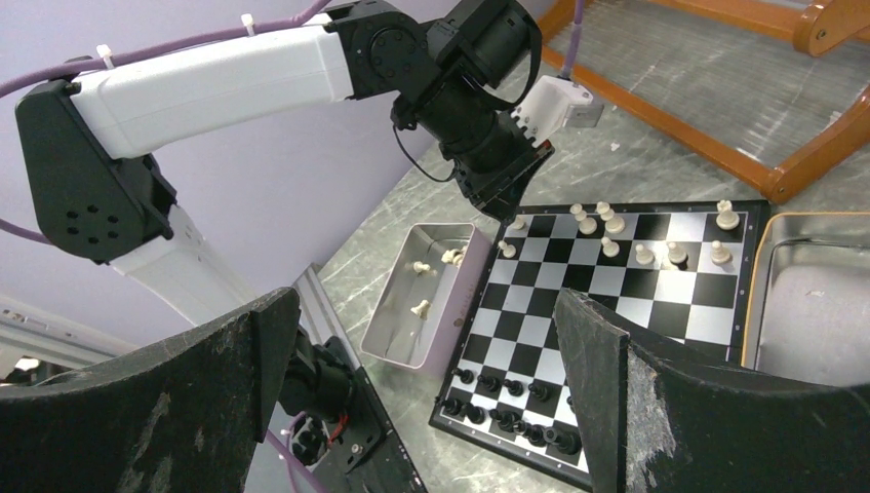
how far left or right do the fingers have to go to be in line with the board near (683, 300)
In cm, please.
22 centimeters right

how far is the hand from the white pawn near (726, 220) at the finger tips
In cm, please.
36 centimeters

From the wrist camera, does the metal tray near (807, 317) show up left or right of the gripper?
Right

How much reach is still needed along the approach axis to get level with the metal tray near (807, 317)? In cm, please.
10 centimeters

